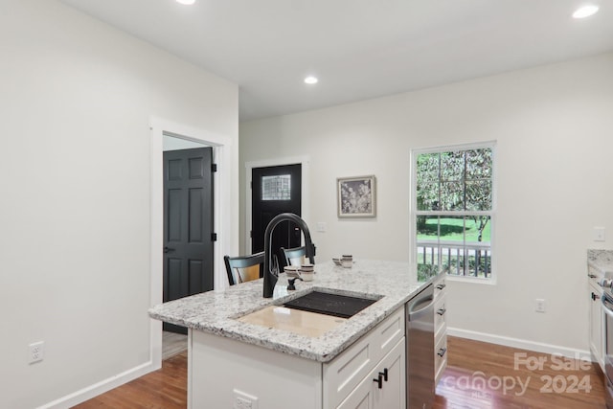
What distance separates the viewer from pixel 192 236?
3730mm

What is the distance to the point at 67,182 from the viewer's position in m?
2.32

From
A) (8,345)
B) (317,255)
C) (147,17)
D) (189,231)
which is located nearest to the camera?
(8,345)

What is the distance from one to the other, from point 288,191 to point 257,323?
11.6 feet

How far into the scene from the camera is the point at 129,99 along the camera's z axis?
271 cm

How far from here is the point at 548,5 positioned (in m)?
2.31

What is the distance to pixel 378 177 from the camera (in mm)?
4184

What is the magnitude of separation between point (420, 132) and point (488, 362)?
7.93ft

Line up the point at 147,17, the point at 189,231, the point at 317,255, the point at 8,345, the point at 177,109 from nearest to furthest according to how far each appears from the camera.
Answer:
1. the point at 8,345
2. the point at 147,17
3. the point at 177,109
4. the point at 189,231
5. the point at 317,255

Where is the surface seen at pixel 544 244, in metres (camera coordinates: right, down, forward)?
(2.27, 0.38, 3.26)

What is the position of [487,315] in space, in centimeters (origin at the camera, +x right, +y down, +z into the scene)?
(185, 114, 351)

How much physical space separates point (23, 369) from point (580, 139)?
15.3 ft

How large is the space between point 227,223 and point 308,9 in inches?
84.8

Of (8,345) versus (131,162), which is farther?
(131,162)

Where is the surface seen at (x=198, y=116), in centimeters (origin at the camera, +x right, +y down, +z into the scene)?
(-104, -85, 330)

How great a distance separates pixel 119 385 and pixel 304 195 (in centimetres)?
297

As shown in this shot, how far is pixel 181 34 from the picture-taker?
2.69m

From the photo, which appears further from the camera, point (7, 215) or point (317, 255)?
point (317, 255)

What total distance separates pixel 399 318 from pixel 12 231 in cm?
231

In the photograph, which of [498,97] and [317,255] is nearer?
[498,97]

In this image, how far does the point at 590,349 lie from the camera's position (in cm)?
303

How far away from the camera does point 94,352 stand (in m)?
2.47

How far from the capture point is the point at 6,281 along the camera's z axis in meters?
2.04
